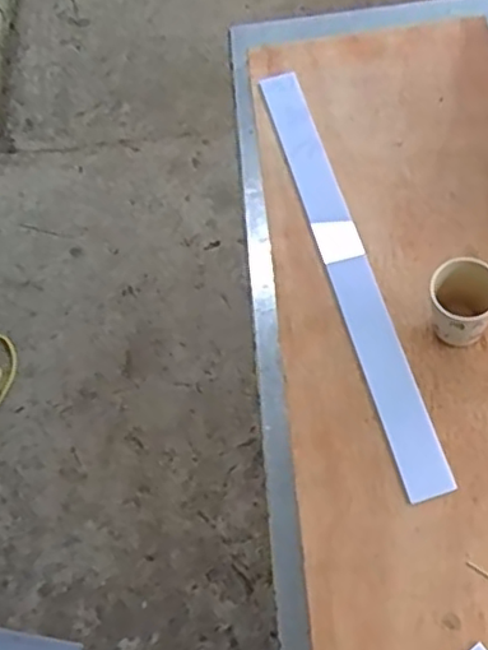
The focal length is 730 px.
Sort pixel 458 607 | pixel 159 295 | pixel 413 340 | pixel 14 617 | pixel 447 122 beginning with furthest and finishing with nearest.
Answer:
pixel 159 295 > pixel 14 617 > pixel 447 122 > pixel 413 340 > pixel 458 607

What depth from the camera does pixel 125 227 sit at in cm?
184.7

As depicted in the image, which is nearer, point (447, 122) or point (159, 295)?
point (447, 122)

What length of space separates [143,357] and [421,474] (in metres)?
1.064

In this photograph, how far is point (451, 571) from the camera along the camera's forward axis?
704 millimetres

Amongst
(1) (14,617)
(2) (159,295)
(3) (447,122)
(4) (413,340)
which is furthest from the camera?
(2) (159,295)

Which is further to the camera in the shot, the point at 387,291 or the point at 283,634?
the point at 387,291

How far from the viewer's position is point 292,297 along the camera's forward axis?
85.9 cm

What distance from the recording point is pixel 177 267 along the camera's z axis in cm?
181.0

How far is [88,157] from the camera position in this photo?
1978 millimetres

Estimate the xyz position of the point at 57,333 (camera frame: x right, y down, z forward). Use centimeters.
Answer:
(-42.2, 1.7, 177.9)

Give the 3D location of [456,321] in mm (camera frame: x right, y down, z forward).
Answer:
(223, -4, 744)

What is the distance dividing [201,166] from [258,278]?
44.55 inches

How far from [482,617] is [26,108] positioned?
1800mm

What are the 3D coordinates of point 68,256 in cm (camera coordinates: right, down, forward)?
(-41.9, -16.9, 186.0)

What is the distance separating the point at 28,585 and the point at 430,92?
4.027 feet

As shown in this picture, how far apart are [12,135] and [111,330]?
0.646 m

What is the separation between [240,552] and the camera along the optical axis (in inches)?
58.71

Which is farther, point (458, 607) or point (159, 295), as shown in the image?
point (159, 295)

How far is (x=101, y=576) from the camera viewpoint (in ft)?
5.062

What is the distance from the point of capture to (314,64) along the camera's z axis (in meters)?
1.035

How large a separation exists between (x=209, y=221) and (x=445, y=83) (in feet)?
3.085

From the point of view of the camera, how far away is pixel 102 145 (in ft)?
6.464
